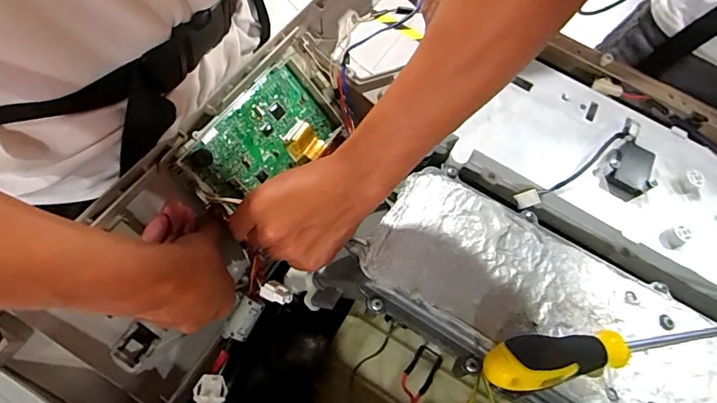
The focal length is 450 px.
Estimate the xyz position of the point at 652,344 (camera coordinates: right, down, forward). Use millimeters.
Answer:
(218, 106, 352)

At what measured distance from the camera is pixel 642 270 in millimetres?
426

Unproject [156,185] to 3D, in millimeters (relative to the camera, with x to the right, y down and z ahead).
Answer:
(-171, -13, 366)

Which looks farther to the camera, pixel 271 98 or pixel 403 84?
pixel 271 98

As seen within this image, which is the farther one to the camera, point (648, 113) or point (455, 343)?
point (648, 113)

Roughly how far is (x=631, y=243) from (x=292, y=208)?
0.30 m

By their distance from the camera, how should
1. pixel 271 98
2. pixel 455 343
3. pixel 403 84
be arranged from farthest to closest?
pixel 271 98, pixel 455 343, pixel 403 84

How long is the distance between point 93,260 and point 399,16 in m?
0.42

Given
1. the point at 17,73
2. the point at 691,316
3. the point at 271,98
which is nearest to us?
the point at 17,73

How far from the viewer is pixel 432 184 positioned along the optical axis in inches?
15.58

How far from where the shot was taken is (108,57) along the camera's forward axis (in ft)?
0.81

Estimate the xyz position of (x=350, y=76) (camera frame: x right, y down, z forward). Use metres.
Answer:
(-0.010, -0.138, 0.483)

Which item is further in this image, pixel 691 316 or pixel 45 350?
pixel 691 316

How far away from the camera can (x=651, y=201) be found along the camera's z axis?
0.44 metres

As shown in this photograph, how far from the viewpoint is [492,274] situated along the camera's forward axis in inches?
14.07

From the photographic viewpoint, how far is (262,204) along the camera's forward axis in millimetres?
320

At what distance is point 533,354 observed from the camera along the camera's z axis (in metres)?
0.30

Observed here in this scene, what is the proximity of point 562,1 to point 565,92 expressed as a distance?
253 millimetres

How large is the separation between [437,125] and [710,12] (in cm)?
48.1

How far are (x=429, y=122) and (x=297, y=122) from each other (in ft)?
0.65

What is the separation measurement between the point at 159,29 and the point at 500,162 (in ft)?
1.01

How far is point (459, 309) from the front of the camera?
334 millimetres

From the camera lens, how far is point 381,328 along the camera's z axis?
1.314ft
